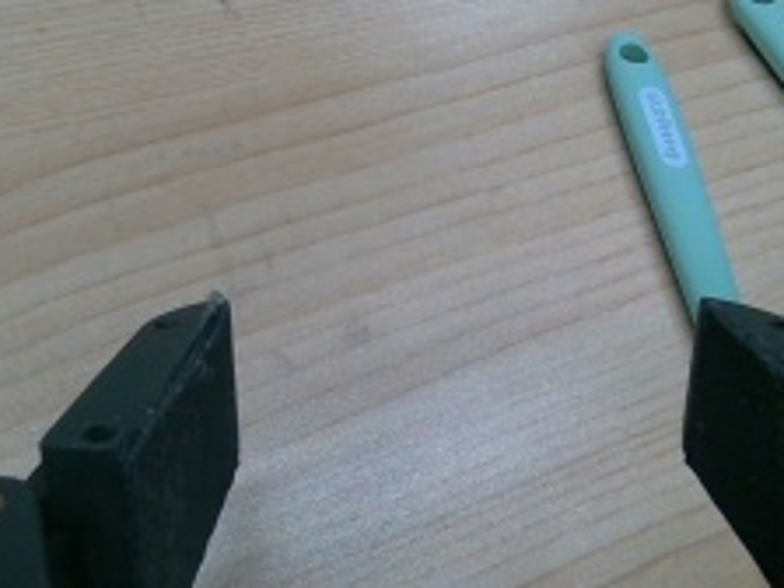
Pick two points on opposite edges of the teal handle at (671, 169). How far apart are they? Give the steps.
Actual size ≈ 1.3 cm
Edge pixels: (643, 180), (696, 161)
Size in pixels = √((696 - 643)² + (180 - 161)²) = 56 px
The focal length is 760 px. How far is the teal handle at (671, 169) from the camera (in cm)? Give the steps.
Depth = focal length · actual size / size in pixels = 760 · 1.3 / 56 = 17.6 cm
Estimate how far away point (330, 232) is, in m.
0.165
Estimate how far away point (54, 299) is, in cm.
15.2
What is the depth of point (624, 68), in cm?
18.8
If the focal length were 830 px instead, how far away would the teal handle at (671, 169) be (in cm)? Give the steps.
Depth = focal length · actual size / size in pixels = 830 · 1.3 / 56 = 19.3 cm
